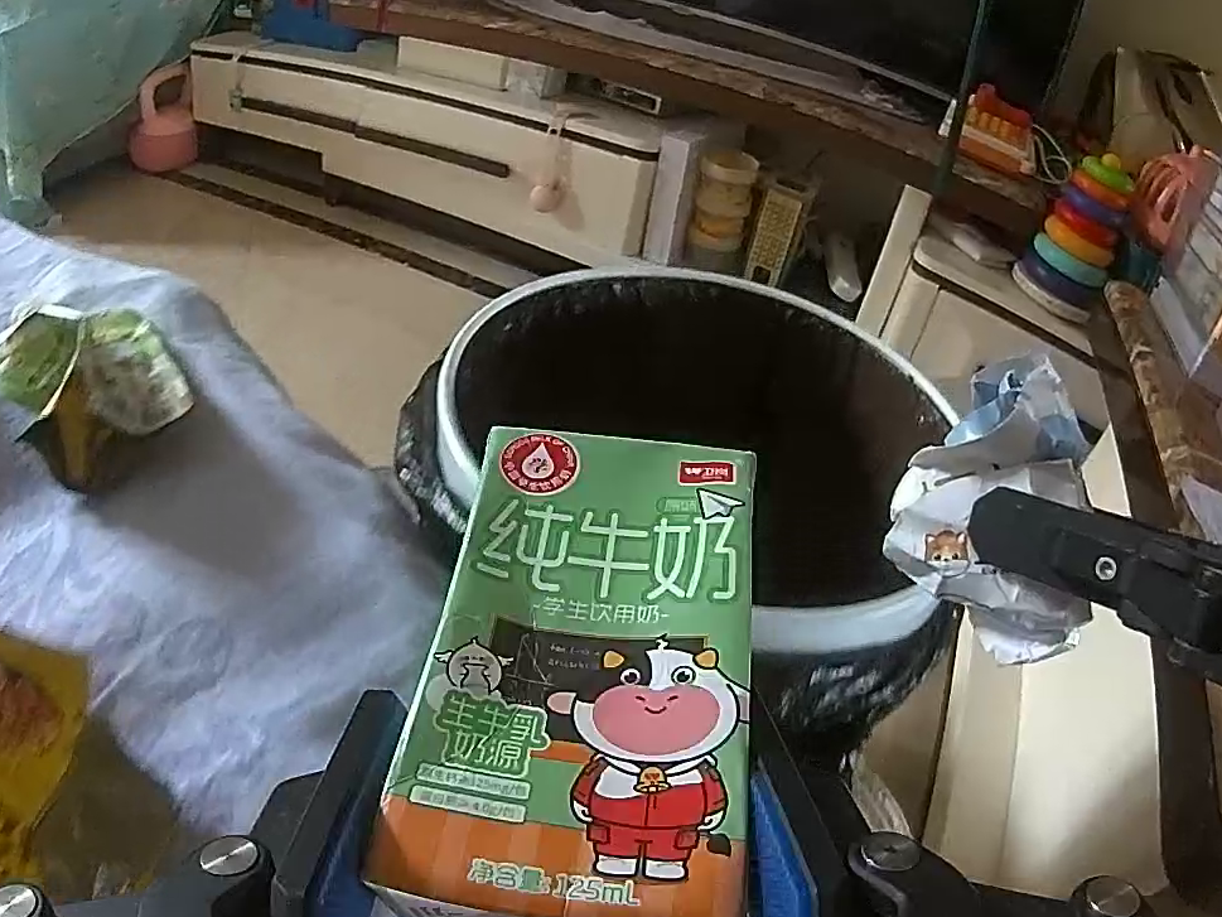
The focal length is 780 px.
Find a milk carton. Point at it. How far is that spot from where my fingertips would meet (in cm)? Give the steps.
Where the fingertips would meet: at (542, 706), depth ≈ 13.1 cm
Milk carton: at (588, 680), depth ≈ 10.2 cm
Forward = object depth − fingertip depth = 10.2 − 13.1 = -2.9 cm
Right of the fingertips ≈ 0.6 cm
Down from the fingertips ≈ -1.1 cm
Straight-line distance = √(forward² + right² + down²) = √((-2.9)² + 0.6² + (-1.1)²) = 3.2 cm
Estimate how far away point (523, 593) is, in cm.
11.2
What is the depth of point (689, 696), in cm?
9.9
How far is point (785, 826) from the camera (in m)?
0.08
